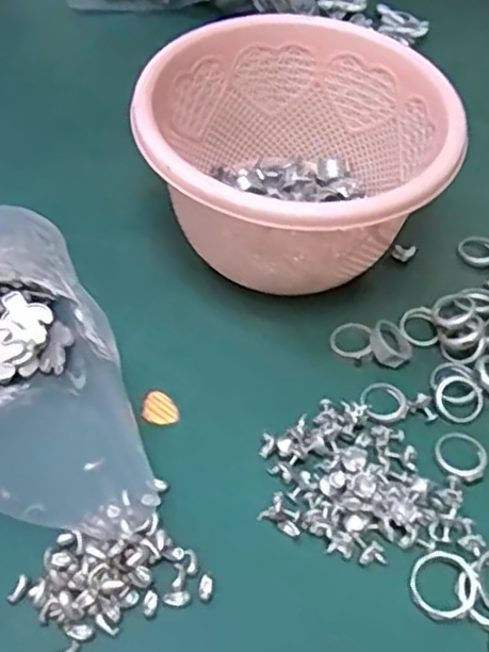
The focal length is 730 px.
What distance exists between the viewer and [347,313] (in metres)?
0.370

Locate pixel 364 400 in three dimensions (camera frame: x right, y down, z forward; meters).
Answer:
(0.055, 0.033, 0.338)

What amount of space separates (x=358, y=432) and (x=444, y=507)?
0.151ft

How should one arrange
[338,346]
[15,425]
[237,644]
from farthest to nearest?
[338,346], [15,425], [237,644]

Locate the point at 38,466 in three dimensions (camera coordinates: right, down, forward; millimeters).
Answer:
(-86, 58, 311)

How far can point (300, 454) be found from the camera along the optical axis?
1.038ft

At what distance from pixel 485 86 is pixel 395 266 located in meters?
0.192

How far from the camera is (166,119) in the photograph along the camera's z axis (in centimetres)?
36.5

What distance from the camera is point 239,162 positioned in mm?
423

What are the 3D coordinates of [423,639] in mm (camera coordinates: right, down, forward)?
(65, 114, 279)

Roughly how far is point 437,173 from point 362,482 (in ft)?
0.440

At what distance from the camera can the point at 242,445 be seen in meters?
0.327

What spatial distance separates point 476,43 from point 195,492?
0.405 meters

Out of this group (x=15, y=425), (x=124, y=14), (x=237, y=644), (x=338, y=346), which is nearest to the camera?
(x=237, y=644)

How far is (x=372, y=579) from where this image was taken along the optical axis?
29.1 centimetres

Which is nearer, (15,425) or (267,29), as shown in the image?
(15,425)

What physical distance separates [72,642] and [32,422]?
0.093 metres

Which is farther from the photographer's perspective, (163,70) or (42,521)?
(163,70)

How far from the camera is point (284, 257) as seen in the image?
0.330 m

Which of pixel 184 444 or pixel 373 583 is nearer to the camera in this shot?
pixel 373 583

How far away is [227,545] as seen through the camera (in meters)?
0.297

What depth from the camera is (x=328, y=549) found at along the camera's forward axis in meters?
0.297

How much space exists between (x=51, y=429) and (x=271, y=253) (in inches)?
4.88
